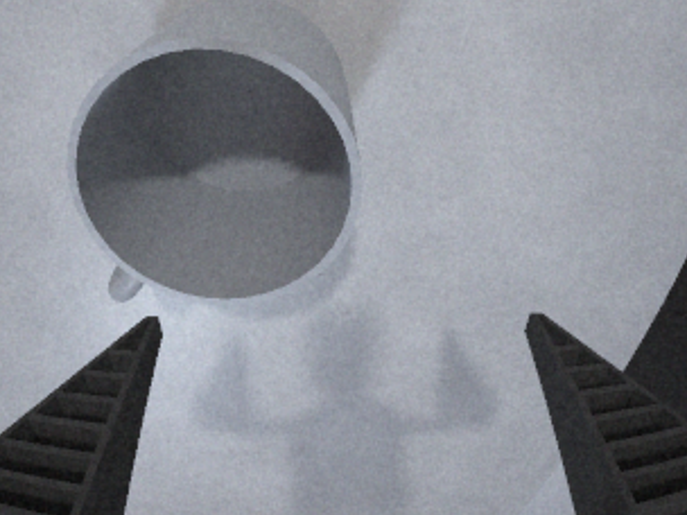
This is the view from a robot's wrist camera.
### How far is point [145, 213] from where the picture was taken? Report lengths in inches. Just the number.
7.3

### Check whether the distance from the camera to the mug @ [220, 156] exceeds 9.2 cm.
Yep.

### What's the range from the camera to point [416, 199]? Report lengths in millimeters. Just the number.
242

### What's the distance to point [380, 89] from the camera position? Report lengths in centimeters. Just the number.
21.1

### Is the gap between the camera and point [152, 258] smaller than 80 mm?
Nope.

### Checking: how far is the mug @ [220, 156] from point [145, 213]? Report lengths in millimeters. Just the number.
49

